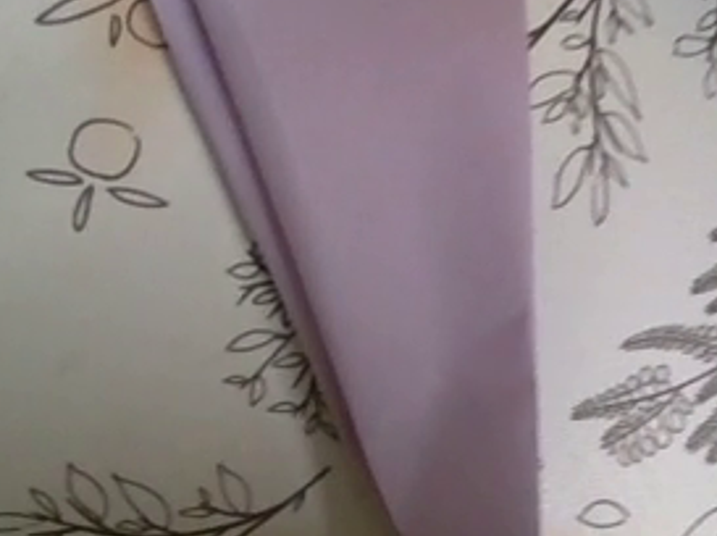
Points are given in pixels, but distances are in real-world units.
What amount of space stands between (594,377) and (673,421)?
0.01 m

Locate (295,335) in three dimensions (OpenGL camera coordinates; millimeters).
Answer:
(-6, -7, -101)

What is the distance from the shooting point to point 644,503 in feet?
0.38

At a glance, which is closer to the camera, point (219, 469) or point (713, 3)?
point (219, 469)

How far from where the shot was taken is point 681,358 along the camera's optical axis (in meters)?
0.12

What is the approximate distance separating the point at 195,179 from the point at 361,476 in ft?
0.11

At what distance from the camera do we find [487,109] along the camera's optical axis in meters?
0.11

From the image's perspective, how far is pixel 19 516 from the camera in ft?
0.30

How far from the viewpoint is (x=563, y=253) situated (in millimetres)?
113

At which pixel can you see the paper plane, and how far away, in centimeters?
(384, 190), 10.4 centimeters

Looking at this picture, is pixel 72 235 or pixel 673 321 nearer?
pixel 72 235

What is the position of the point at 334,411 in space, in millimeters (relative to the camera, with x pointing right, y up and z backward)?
(-2, -14, -102)

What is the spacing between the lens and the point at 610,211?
115 mm

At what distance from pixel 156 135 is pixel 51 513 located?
3.4 centimetres

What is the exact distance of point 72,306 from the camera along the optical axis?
3.70 inches

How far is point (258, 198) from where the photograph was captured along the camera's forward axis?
0.10 m

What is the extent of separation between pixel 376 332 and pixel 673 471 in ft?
0.14
